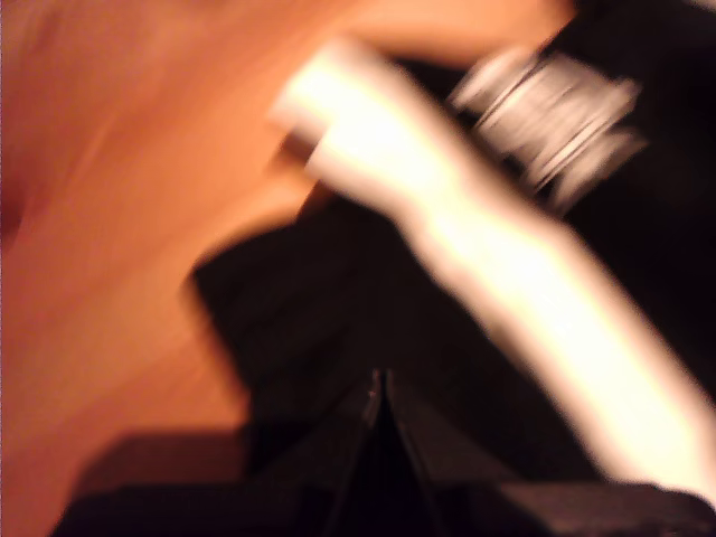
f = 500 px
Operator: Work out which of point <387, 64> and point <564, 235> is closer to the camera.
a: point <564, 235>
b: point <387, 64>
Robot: a
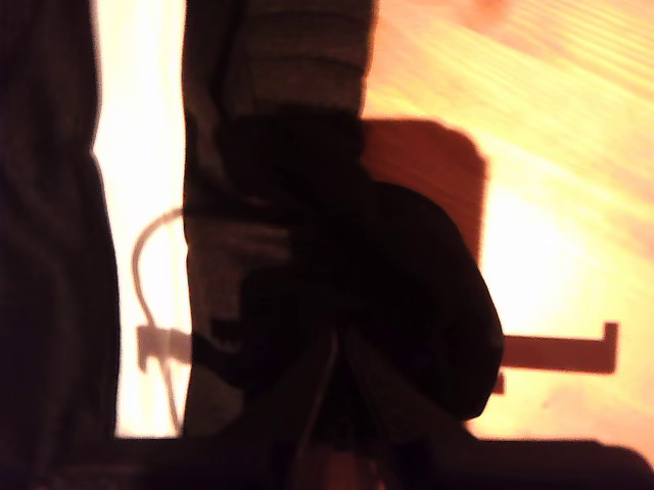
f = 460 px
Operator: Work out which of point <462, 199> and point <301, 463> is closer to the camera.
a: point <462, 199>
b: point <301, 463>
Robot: b
